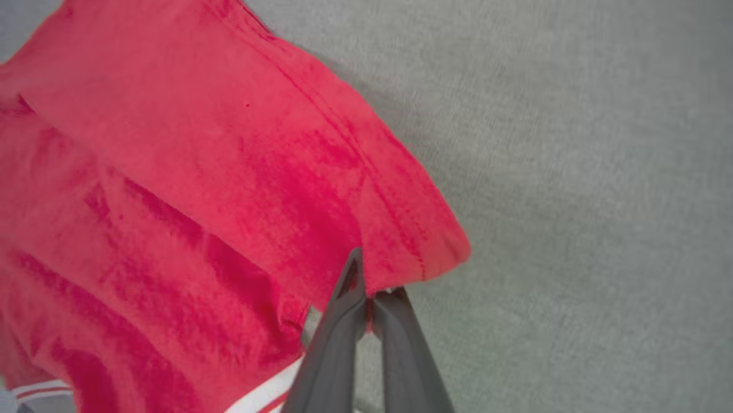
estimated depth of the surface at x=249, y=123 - 172 millimeters
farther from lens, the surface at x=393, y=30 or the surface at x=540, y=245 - The surface at x=393, y=30
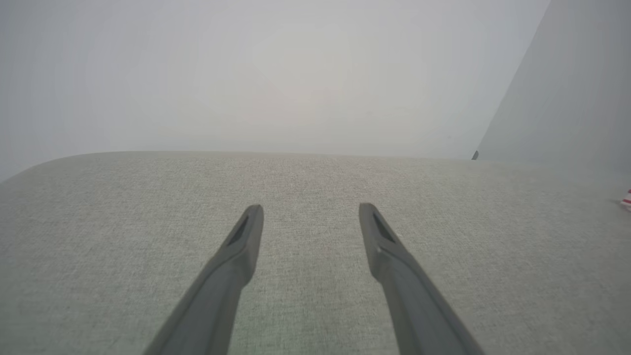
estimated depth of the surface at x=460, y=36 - 454 millimeters
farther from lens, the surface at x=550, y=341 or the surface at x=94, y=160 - The surface at x=94, y=160
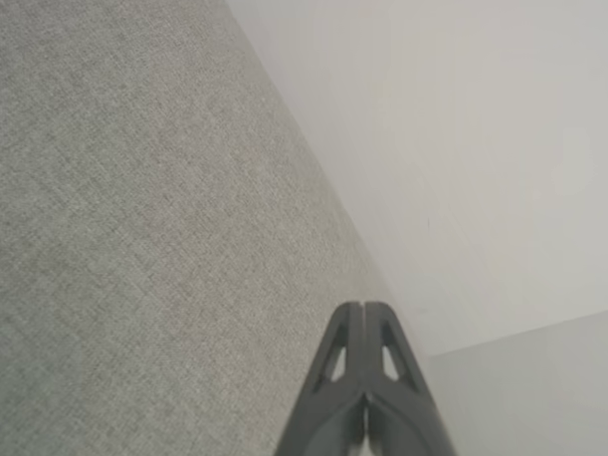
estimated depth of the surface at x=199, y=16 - 331 millimeters
